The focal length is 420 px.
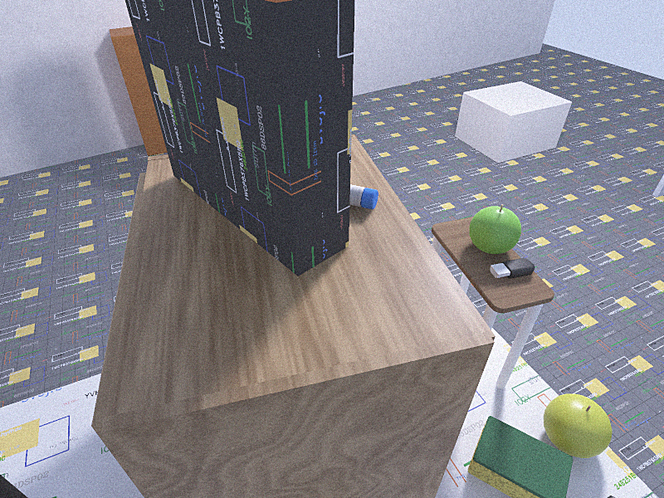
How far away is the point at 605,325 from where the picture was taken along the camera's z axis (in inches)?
69.16

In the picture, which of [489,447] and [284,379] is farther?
[489,447]

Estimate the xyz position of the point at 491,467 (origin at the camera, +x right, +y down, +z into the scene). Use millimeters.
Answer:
(194, 265, 508)

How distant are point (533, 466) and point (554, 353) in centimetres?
131.2

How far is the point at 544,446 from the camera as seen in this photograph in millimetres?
528

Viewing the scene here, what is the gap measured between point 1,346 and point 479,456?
192.1 cm

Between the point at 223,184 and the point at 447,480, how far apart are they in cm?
46.1

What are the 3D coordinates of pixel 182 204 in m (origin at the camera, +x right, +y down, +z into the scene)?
(-0.143, -0.042, 0.401)

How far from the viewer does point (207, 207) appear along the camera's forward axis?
39.7cm

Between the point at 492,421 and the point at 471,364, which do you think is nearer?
the point at 471,364

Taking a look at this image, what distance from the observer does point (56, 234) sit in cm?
226.3

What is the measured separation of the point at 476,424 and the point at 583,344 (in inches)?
53.66

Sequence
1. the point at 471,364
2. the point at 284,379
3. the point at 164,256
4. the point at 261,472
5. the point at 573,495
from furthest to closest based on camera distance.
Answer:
1. the point at 573,495
2. the point at 164,256
3. the point at 261,472
4. the point at 471,364
5. the point at 284,379

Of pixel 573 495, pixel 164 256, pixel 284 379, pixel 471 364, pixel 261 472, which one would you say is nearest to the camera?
pixel 284 379

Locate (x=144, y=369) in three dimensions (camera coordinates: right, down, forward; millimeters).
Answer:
(-116, 75, 259)

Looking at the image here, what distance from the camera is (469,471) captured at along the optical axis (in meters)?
0.538

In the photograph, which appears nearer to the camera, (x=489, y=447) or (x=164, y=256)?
(x=164, y=256)

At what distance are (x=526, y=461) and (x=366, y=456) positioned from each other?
0.967 feet

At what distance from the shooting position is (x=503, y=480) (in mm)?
507

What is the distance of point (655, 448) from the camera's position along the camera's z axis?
1.363 metres

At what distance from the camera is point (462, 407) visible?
0.322 metres

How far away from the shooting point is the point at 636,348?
166.8 cm

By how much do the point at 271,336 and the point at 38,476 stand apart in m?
0.491
